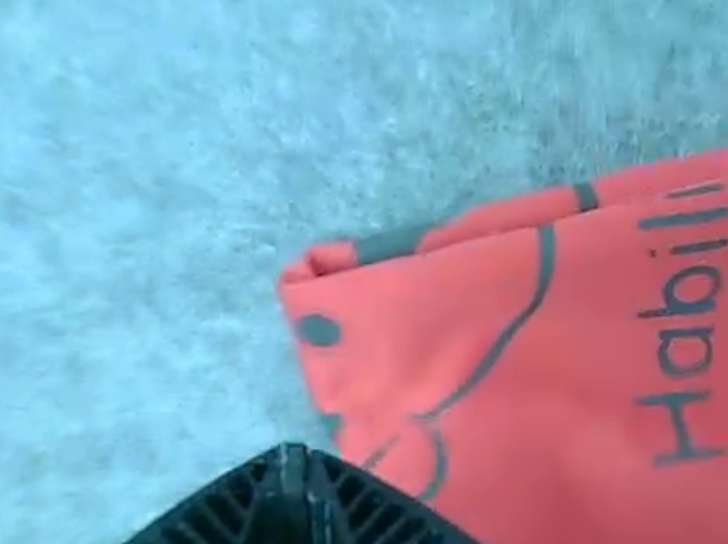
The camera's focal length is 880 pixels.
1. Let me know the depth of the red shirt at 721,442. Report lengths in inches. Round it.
8 inches
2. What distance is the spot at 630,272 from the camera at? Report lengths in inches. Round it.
8 inches
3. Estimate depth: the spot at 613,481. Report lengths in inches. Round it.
8 inches
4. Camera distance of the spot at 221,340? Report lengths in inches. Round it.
8 inches
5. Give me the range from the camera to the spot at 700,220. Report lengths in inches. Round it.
8 inches
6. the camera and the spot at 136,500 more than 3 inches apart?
yes
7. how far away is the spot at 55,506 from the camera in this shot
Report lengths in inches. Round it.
8 inches
